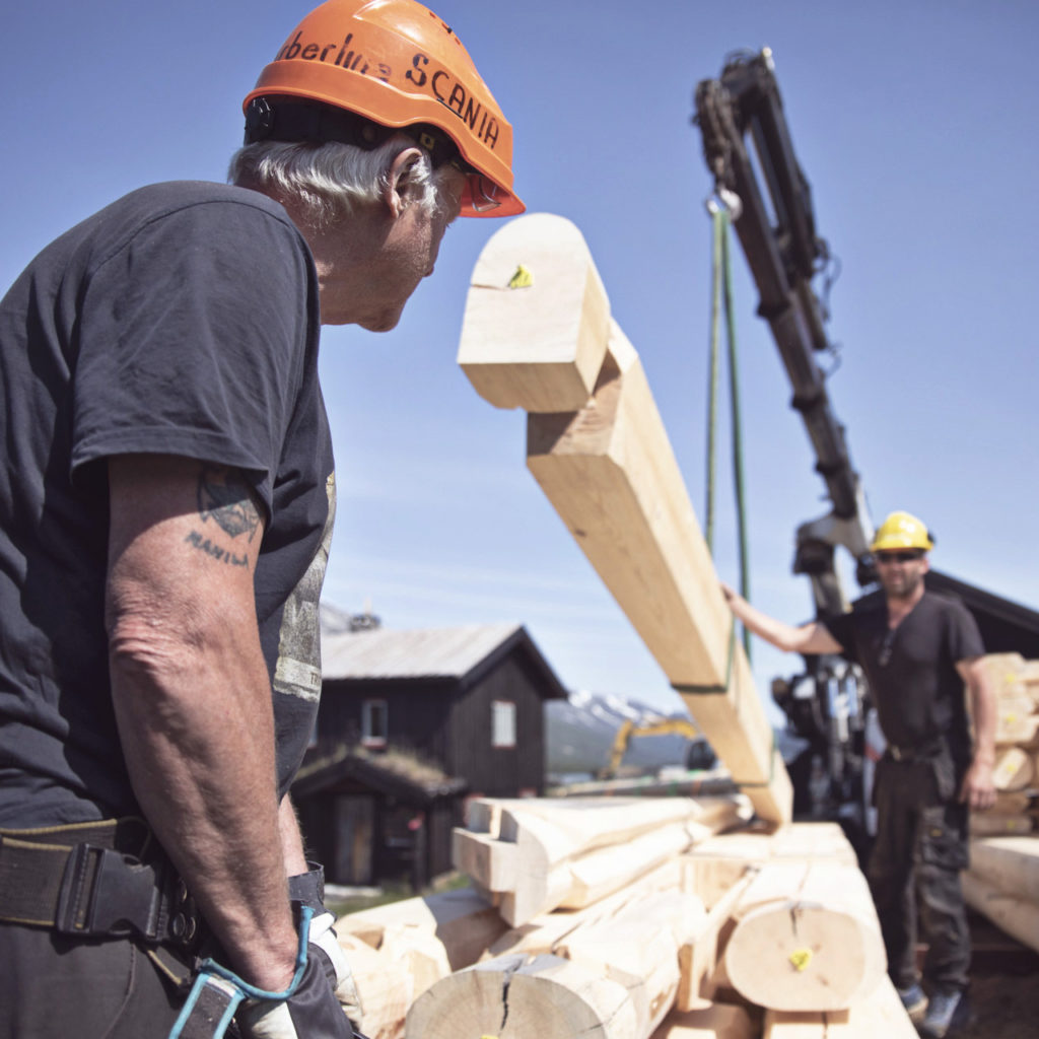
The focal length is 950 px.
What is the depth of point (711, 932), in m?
2.530
